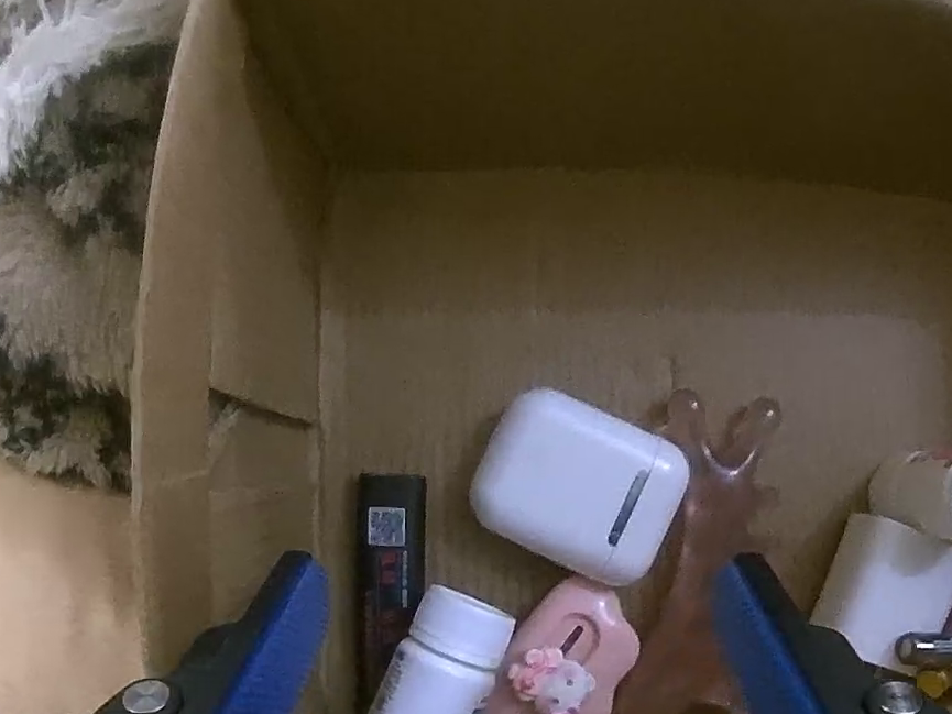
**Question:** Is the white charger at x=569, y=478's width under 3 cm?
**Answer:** no

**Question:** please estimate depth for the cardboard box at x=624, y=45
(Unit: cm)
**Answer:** 13.9 cm

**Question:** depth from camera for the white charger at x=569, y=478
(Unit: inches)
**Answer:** 6.9 in

